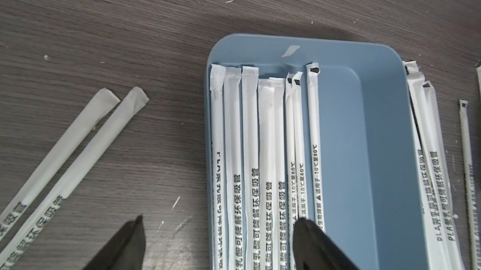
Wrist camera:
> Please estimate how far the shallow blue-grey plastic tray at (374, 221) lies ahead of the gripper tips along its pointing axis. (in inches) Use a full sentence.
The approach depth from the fingertips to the shallow blue-grey plastic tray at (374, 221) is about 3.6 in.
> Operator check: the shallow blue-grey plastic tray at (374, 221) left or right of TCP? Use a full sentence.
Aligning the TCP with the shallow blue-grey plastic tray at (374, 221) requires a shift to the right.
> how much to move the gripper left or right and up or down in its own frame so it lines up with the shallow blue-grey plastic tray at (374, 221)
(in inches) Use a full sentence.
The in-plane displacement from the gripper axis to the shallow blue-grey plastic tray at (374, 221) amounts to 6.2 in to the right and 4.2 in down.
